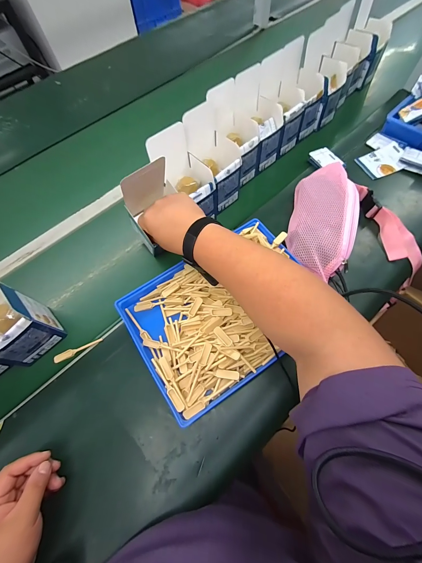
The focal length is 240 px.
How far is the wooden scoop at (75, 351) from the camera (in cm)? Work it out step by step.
Edge pixels: (53, 360), (103, 339)
True size ≈ 9.7 cm
Size in pixels = √((103 − 53)² + (360 − 339)²) = 54 px
Distance from the camera = focal length × true size / size in pixels = 240 × 9.7 / 54 = 43.1 cm
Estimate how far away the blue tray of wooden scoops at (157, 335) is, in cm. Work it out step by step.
Edge pixels: (158, 275), (231, 395)
True size ≈ 24.2 cm
Size in pixels = √((231 − 158)² + (395 − 275)²) = 140 px
Distance from the camera = focal length × true size / size in pixels = 240 × 24.2 / 140 = 41.5 cm
